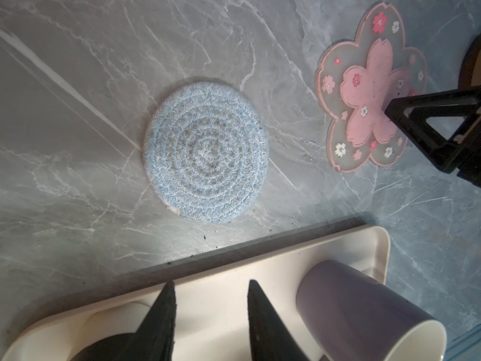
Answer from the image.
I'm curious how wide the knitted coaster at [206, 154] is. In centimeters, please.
Somewhere near 10.4 cm.

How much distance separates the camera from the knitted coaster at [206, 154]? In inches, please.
Estimated at 6.4 in.

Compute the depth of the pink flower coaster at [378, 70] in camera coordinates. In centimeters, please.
20.7 cm or so.

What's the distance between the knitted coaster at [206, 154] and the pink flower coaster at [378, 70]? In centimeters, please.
About 20.1 cm.

